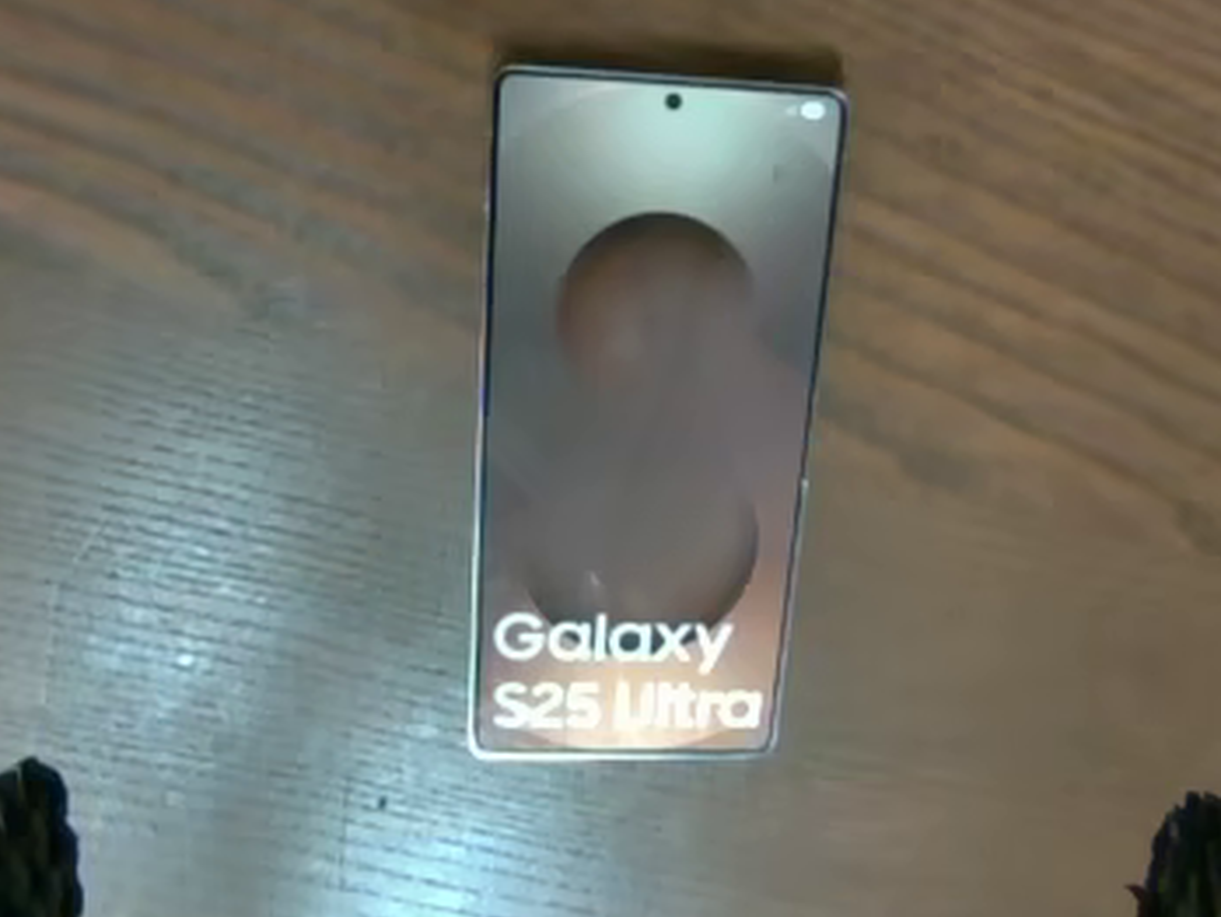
- width of the phone at 662,176: 7.5cm.
- the phone at 662,176 end-to-end length: 15.9cm.
- the phone at 662,176 depth from viewpoint: 24.3cm.
